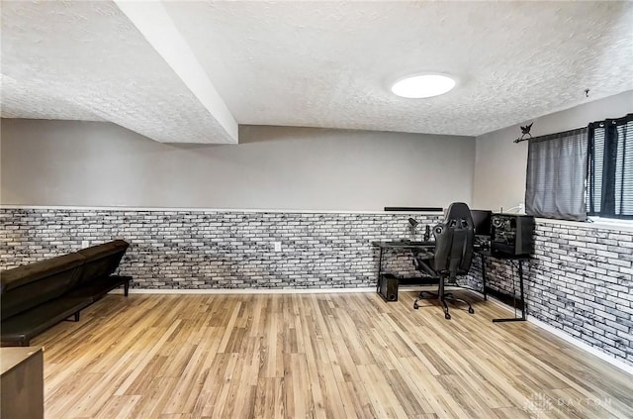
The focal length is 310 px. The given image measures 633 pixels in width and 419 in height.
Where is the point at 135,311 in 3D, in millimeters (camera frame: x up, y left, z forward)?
(-1226, 2172, 3699)

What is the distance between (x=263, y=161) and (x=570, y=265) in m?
3.81

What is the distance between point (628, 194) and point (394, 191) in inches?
99.9

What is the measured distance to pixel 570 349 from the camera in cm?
292

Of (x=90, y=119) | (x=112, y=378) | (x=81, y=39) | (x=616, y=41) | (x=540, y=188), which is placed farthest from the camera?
(x=90, y=119)

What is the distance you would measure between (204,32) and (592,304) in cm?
394

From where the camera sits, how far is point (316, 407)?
6.73ft

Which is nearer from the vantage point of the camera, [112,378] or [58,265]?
[112,378]

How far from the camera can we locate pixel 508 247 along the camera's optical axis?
348 centimetres

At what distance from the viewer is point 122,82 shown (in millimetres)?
2117

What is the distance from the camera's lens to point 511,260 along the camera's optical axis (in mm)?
3492

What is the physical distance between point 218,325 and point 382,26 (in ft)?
10.3

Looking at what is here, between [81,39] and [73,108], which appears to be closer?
[81,39]

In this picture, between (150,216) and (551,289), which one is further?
(150,216)

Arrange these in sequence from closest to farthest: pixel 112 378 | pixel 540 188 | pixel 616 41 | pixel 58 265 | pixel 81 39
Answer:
pixel 81 39 → pixel 616 41 → pixel 112 378 → pixel 58 265 → pixel 540 188

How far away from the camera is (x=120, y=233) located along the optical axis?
4293mm

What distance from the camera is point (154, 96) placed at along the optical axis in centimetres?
239

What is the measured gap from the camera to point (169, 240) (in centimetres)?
436

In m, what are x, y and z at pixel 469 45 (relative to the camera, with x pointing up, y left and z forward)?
(1.05, -0.98, 1.97)

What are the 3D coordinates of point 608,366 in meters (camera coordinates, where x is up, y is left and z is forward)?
(-1.34, -2.51, 2.64)

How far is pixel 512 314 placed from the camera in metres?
3.75

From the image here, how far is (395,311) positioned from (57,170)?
4877 mm

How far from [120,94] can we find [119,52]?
856mm
